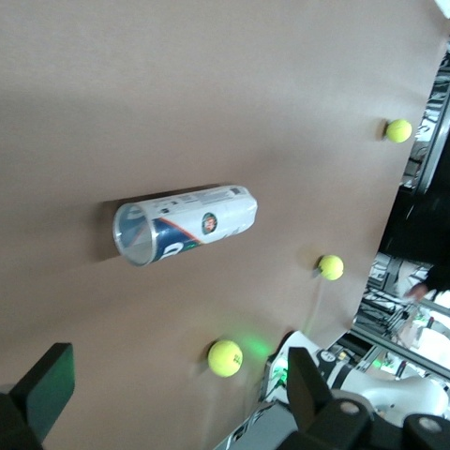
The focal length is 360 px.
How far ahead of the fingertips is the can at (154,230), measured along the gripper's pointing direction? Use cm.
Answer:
24.8 cm
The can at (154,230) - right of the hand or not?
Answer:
no
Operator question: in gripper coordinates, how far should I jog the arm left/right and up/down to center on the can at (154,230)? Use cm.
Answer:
left: 4.5 cm; up: 3.9 cm
